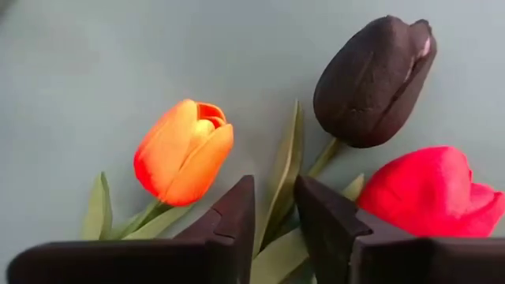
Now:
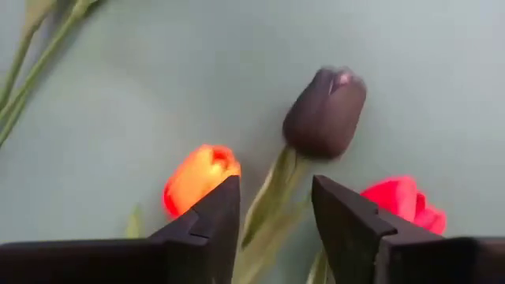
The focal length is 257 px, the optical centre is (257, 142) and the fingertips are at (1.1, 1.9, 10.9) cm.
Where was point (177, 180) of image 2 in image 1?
[152, 139]
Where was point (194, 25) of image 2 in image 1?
out of view
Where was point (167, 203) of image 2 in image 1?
[138, 169]
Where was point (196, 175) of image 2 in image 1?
[176, 134]
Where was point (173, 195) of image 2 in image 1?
[146, 158]
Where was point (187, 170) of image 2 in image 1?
[165, 129]
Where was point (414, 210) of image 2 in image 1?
[469, 187]
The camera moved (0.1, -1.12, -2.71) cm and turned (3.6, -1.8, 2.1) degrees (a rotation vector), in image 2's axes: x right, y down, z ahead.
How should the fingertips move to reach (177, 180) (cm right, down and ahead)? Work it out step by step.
Match in image 1: (152, 139)
Lens distortion: small
Without the rotation = (152, 139) rotated by (-3.6, 1.8, -2.1) degrees = (161, 159)
Disparity in y = 159 - 180 = -21 px
Pixels from centre = 159 - 142 = 17 px
Depth = (focal length * move down - pixels from centre * move ahead) / disparity = (257 * (-1.12) - 17 * (-2.71)) / (-21) = (-287.84 - (-46.07)) / (-21) = -241.77 / (-21) = 11.5 cm
Right of the camera = (x - centre x) * depth / focal length = (177 - 257) * 11.5 / 257 = -3.6 cm
Down from the camera = (y - centre y) * depth / focal length = (180 - 142) * 11.5 / 257 = 1.7 cm
From the fingertips = (right, down, depth) - fingertips = (-3.6, 1.7, 11.5) - (1.1, 1.9, 10.9) = (-4.7, -0.2, 0.6) cm
Is that point where the fingertips would close? maybe
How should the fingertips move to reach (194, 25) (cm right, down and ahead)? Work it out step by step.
Match in image 1: out of view, so can't triangulate
Depth by eye ≈ 17.1 cm
Right of the camera = (x - centre x) * depth / focal length = (194 - 257) * 17.1 / 257 = -4.2 cm
Down from the camera = (y - centre y) * depth / focal length = (25 - 142) * 17.1 / 257 = -7.8 cm
From the fingertips = (right, down, depth) - fingertips = (-4.2, -7.8, 17.1) - (1.1, 1.9, 10.9) = (-5.3, -9.7, 6.2) cm
Is that point where the fingertips would close? no
